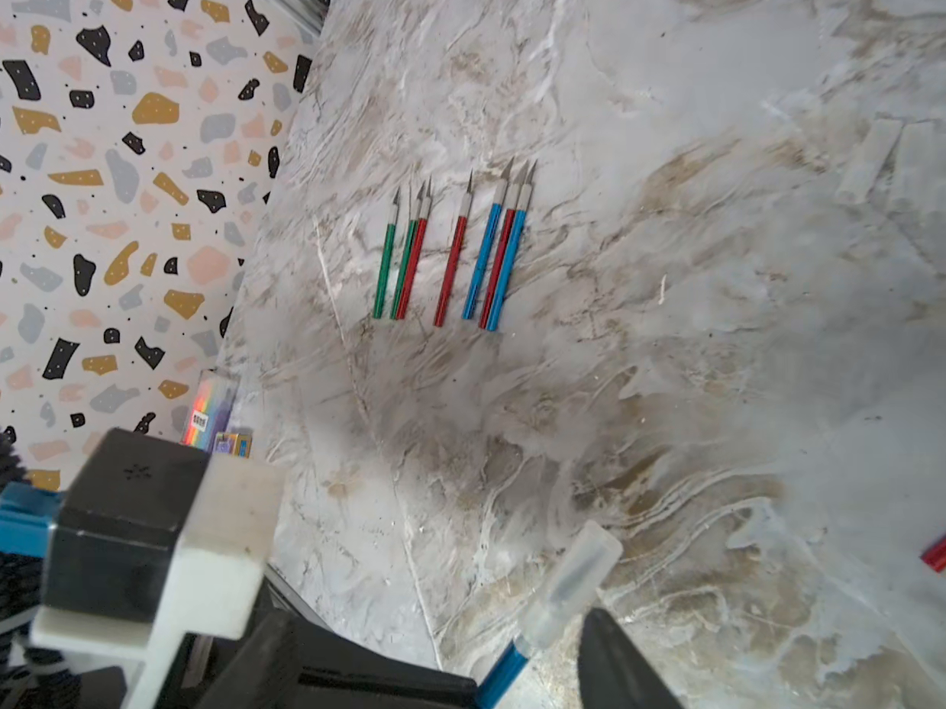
How far is the translucent white cap at pixel 568,589 from my fingertips? No need to be exact.
7 cm

